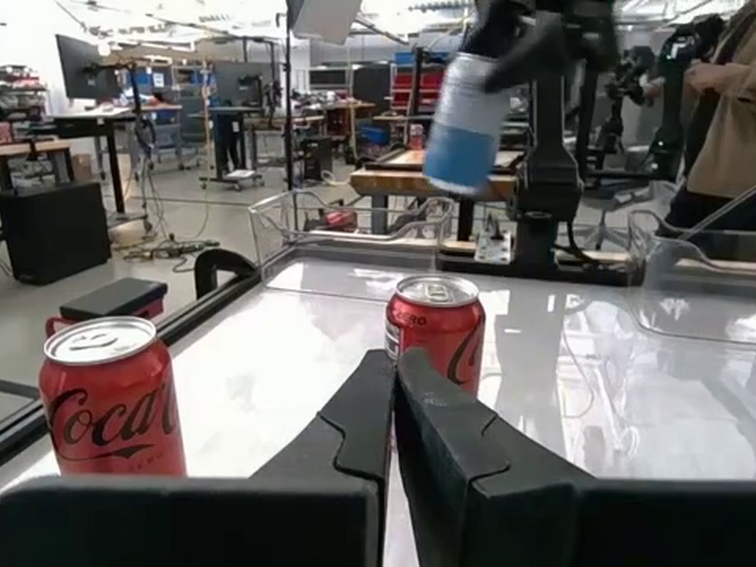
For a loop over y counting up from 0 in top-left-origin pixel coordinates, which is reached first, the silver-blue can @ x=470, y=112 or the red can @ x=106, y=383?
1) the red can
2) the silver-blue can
2
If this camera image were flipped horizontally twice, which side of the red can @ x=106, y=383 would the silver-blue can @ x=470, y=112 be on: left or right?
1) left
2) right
2
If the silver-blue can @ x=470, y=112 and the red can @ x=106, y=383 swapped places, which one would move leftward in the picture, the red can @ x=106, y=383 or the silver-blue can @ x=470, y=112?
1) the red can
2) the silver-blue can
2
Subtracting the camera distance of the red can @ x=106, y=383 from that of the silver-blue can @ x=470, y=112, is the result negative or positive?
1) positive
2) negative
1
